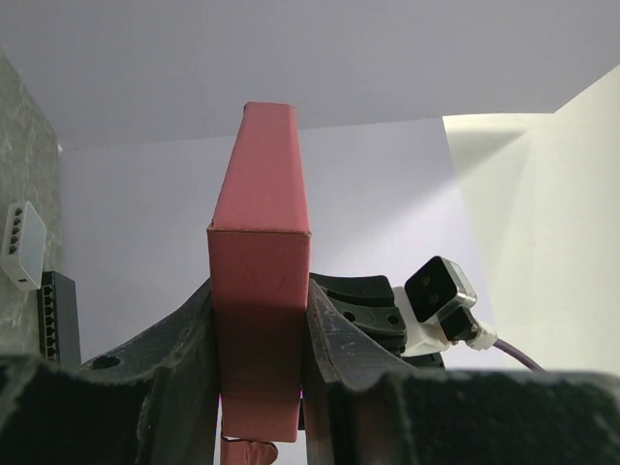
Question: depth of the spot at (541, 262)
(Unit: centimeters) A rough figure will do.
Answer: 111 centimeters

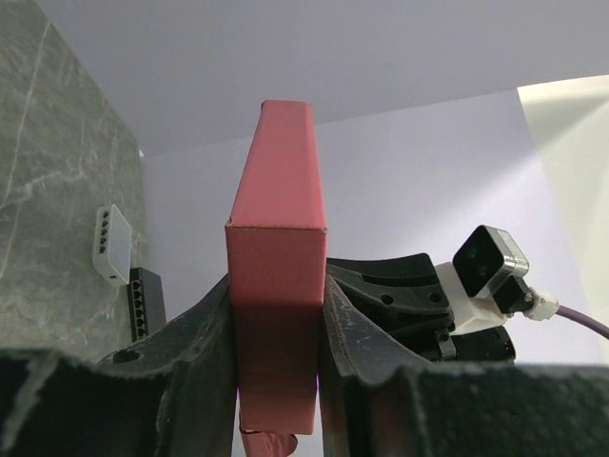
Question: depth of the spot at (565, 288)
(Unit: centimeters) A rough figure will do.
Answer: 86 centimeters

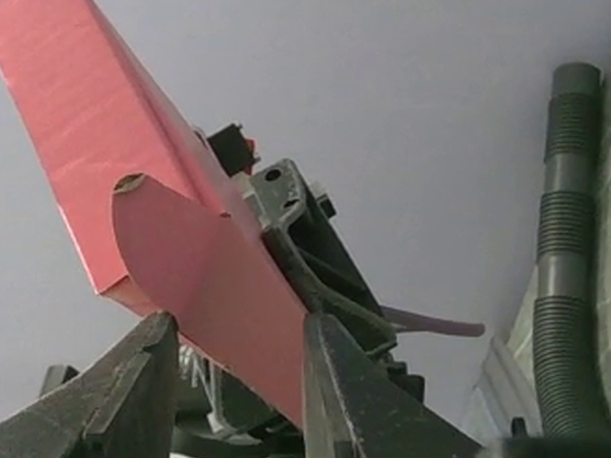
Question: depth of the spot at (336, 347)
(Unit: centimeters) A rough figure will do.
Answer: 12 centimeters

